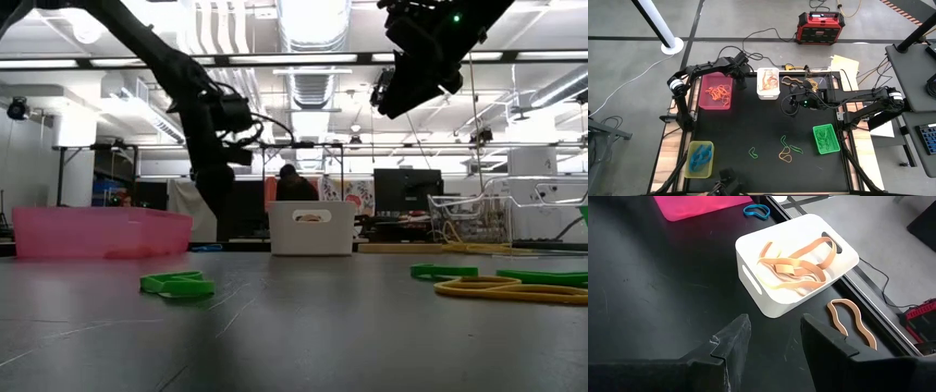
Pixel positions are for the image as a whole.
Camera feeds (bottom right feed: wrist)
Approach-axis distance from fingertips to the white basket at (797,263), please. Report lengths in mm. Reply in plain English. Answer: Moving straight along its axis, the tool tip reaches the level of the white basket at (797,263) after 257 mm.
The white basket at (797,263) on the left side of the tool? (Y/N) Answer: N
